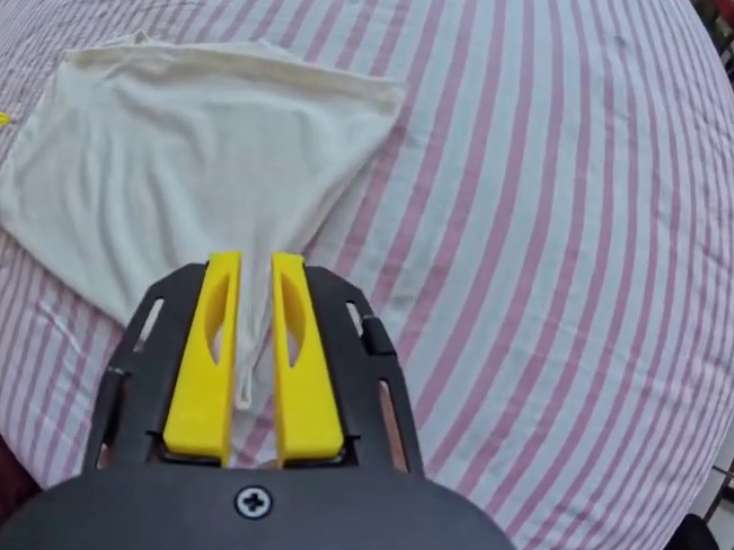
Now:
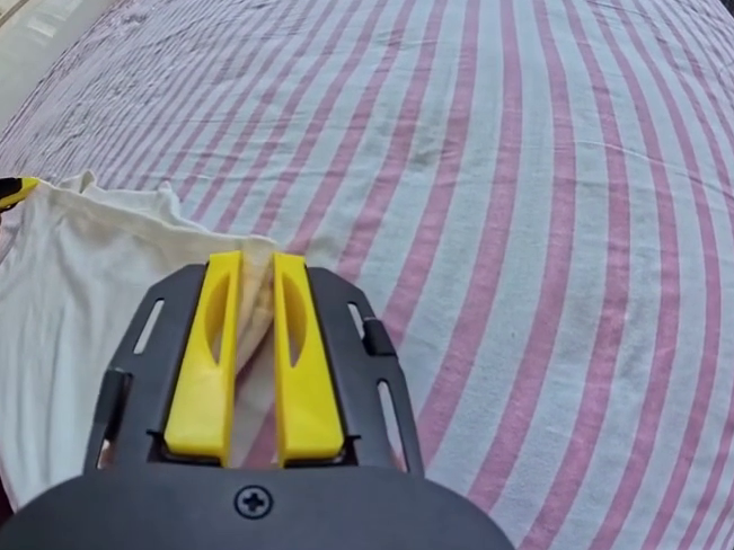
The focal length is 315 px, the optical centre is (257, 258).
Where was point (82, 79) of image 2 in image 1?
[11, 28]
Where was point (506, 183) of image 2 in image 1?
[456, 343]
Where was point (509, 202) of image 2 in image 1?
[452, 359]
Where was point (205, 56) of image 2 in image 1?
[169, 59]
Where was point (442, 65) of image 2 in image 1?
[440, 187]
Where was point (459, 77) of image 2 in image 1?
[452, 210]
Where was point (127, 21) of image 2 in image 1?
out of view
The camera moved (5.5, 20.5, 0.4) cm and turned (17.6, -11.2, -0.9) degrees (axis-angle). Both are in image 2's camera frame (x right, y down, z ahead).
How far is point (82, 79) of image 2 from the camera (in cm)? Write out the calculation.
Same point in image 1: (11, 28)
Lens distortion: too large to triangulate
Estimated depth: about 105.0 cm
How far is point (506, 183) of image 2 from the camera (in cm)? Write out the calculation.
Same point in image 1: (456, 343)
Lens distortion: too large to triangulate
Estimated depth: about 17.8 cm
